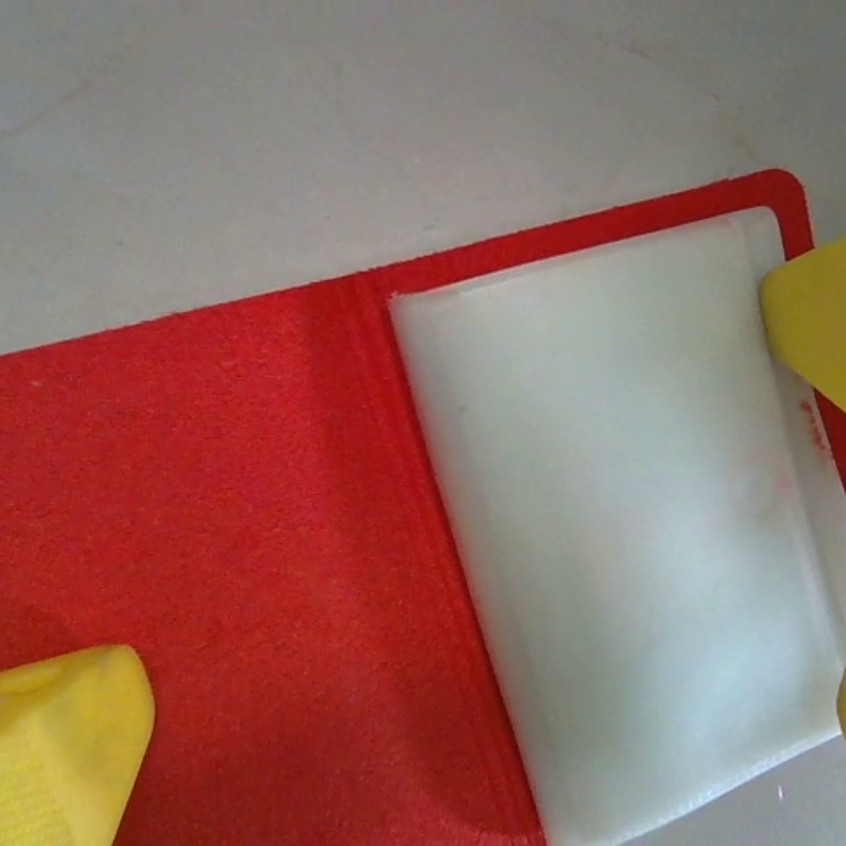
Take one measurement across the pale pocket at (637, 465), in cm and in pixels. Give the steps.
True span ≈ 10.4 cm
Endpoints: (579, 252), (727, 791)
Span in pixels = √((727 - 579)² + (791 - 252)²) = 559 px
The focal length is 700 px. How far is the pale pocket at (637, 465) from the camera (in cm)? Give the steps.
Depth = focal length · true span / span in pixels = 700 · 10.4 / 559 = 13.0 cm
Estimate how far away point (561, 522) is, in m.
0.121
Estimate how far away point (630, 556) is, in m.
0.125
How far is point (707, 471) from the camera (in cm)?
13.0
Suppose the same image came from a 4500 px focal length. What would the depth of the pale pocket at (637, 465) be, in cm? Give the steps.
Depth = focal length · true span / span in pixels = 4500 · 10.4 / 559 = 83.7 cm
